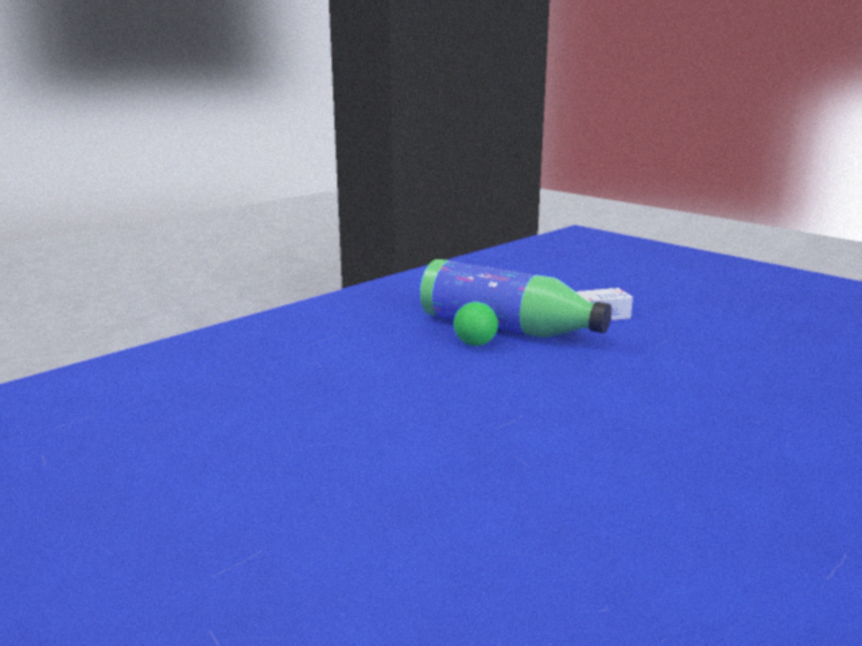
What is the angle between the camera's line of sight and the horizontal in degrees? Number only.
21

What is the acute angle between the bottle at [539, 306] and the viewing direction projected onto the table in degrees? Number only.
59

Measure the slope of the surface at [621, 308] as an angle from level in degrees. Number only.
90

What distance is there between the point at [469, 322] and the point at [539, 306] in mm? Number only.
71

